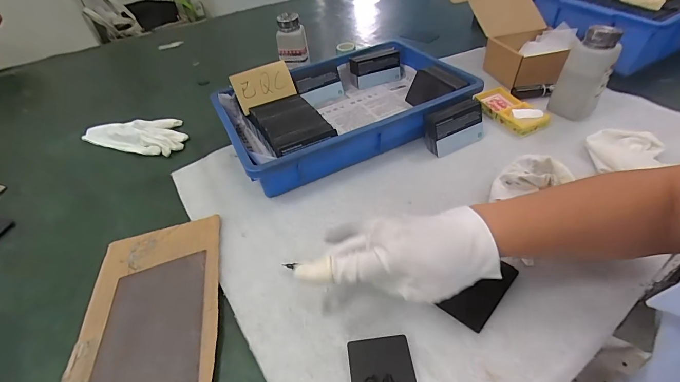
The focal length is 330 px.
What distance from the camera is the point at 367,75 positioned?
2.040 ft

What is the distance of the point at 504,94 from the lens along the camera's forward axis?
55.6 centimetres

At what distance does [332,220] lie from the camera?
41.0cm

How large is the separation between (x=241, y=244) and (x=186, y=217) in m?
0.10

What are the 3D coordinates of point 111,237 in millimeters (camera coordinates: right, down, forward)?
(-291, 59, 427)

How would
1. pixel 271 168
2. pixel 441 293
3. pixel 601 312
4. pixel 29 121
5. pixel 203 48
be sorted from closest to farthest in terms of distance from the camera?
pixel 441 293 → pixel 601 312 → pixel 271 168 → pixel 29 121 → pixel 203 48

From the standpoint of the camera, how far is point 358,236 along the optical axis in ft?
0.99

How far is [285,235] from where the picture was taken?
0.40 m

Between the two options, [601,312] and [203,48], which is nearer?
[601,312]

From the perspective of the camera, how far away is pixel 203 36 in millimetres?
1078

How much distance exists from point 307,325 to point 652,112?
593 millimetres

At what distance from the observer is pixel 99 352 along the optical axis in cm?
31.5

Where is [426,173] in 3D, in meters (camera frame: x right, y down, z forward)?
(0.119, -0.025, 0.465)

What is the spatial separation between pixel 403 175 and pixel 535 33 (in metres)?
0.42

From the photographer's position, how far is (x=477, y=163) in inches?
18.58

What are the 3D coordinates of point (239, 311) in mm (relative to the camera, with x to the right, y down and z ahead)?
(-101, 122, 337)

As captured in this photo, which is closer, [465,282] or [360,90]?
[465,282]

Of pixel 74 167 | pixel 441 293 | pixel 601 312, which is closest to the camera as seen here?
pixel 441 293

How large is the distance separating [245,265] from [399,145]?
0.917ft

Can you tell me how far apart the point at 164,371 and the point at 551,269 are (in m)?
0.38

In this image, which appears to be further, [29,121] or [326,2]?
[326,2]

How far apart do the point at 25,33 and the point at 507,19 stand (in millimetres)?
1567

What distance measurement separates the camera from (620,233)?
28.7 cm
